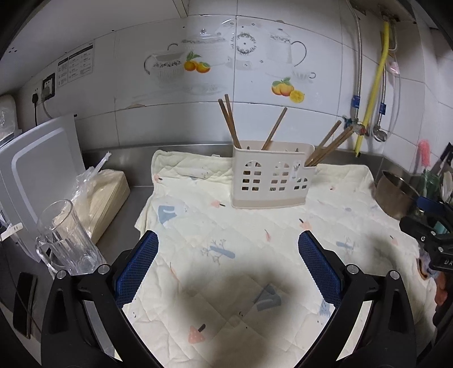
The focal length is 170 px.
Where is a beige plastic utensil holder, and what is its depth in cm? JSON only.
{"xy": [272, 178], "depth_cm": 36.0}
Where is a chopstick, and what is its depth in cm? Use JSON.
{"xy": [266, 145], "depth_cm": 36.0}
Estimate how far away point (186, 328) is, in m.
0.164
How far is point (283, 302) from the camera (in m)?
0.202
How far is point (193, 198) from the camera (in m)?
0.411
